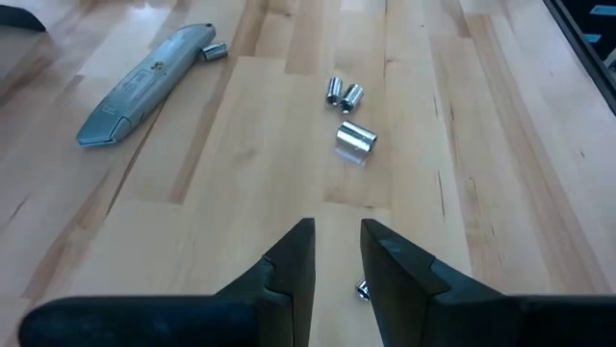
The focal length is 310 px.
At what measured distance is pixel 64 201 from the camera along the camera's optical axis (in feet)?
0.641

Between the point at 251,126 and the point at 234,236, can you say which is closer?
the point at 234,236

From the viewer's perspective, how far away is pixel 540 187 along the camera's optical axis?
0.212m

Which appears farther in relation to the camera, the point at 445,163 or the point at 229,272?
the point at 445,163

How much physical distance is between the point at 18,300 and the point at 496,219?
27.6 centimetres

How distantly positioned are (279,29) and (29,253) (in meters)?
0.265

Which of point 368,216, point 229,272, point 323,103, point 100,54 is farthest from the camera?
point 100,54

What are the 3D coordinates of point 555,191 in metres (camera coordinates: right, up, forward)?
(0.167, -0.010, 0.210)

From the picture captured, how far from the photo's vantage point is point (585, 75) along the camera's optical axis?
28.0cm

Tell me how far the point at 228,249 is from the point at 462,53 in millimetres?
274

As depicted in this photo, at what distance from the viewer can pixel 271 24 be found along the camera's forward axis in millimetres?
313

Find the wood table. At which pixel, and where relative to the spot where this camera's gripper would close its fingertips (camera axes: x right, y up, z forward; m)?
(500, 183), offset (0.120, 0.014, 0.103)

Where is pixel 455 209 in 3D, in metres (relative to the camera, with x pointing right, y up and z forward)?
(0.094, -0.021, 0.200)

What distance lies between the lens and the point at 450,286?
0.061m

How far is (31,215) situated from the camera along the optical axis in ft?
0.621

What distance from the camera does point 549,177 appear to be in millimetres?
216

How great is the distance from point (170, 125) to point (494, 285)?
23.8cm

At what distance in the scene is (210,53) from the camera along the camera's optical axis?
273 millimetres
